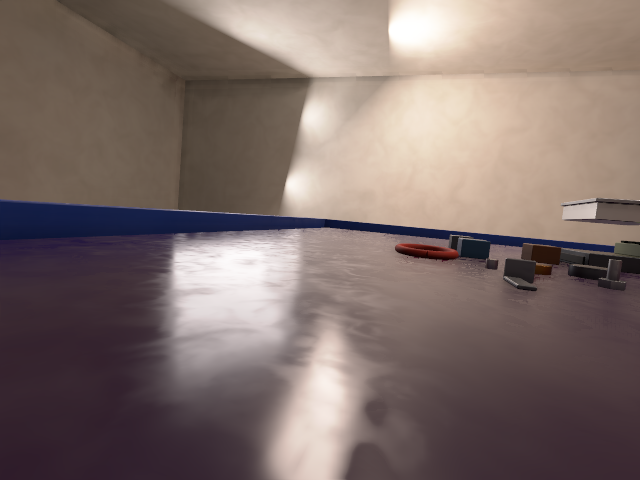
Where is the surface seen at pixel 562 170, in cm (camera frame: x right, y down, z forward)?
(316.7, -90.8, 444.7)

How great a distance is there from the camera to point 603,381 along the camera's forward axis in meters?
0.14

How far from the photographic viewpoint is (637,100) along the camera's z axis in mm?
4195

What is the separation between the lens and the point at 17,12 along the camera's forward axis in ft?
11.43

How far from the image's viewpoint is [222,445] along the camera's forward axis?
79mm

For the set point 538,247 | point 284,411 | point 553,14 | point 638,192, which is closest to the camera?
point 284,411

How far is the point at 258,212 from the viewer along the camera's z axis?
567.3 centimetres

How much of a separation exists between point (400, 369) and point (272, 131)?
5.76 metres

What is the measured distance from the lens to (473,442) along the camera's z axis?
0.09 meters

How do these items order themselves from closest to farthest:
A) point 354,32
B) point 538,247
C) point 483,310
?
1. point 483,310
2. point 538,247
3. point 354,32

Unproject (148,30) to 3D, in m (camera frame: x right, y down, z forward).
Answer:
(-2.169, -2.650, 4.306)

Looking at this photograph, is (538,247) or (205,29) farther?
(205,29)

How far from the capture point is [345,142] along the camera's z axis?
17.119 feet

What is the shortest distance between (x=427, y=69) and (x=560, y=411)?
5353 millimetres

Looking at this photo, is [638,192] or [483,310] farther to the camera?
[638,192]

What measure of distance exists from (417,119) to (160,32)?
3599mm

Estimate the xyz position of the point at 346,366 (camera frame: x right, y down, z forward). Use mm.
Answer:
(10, 47, 127)

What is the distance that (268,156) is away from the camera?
5.58m

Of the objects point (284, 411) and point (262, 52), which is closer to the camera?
point (284, 411)

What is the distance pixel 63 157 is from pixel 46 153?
195 mm

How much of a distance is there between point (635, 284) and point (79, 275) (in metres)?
0.64

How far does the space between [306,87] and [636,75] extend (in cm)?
428.1

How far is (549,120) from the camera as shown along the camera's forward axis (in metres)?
4.46
